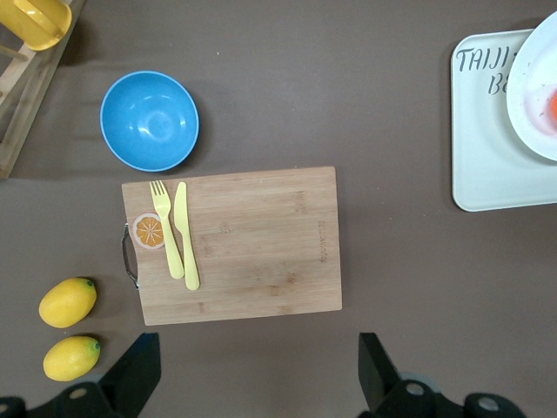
1. how much distance between gripper fingers and the cutting board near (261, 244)
Tell me briefly.
roughly 14.7 in
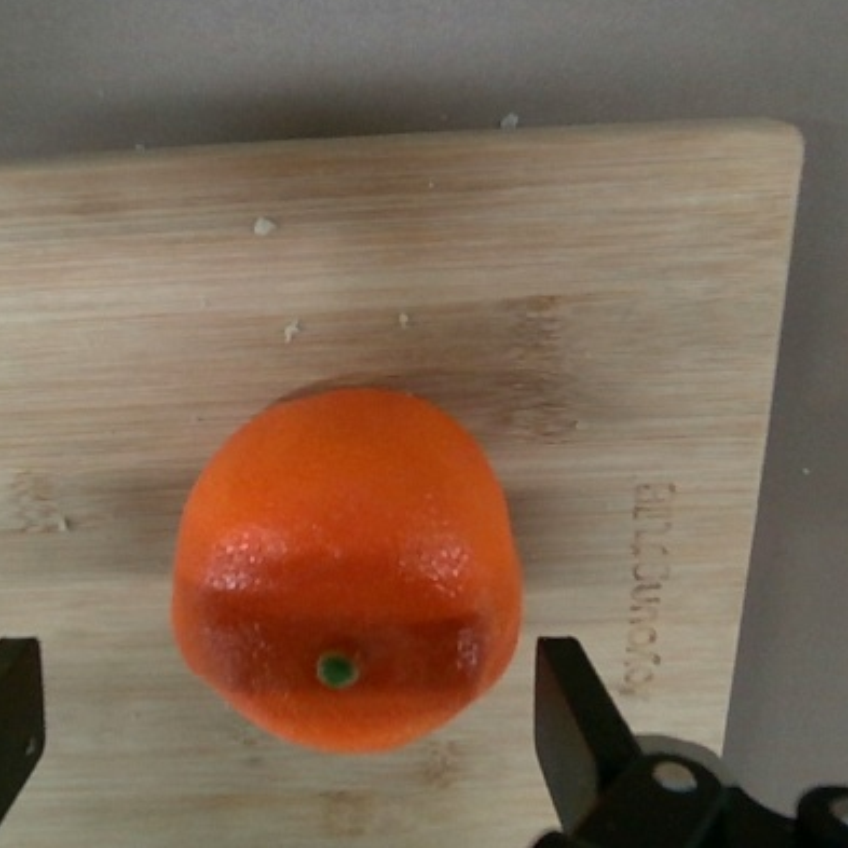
2. how much distance between gripper fingers and the orange
Tell me briefly.
roughly 1.1 in
